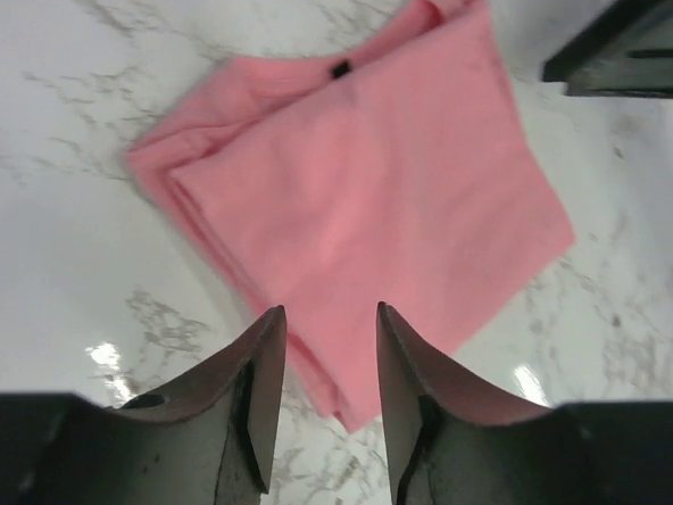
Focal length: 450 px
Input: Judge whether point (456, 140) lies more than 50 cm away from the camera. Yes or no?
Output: no
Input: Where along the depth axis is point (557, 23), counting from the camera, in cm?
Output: In this image, the depth of point (557, 23) is roughly 36.1 cm.
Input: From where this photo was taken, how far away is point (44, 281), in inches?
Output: The depth of point (44, 281) is 9.1 in.
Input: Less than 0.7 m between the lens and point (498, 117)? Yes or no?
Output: yes
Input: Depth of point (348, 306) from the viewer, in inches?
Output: The z-distance from the camera to point (348, 306) is 10.5 in.
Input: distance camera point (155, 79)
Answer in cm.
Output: From where the picture was taken, point (155, 79) is about 24.9 cm away.
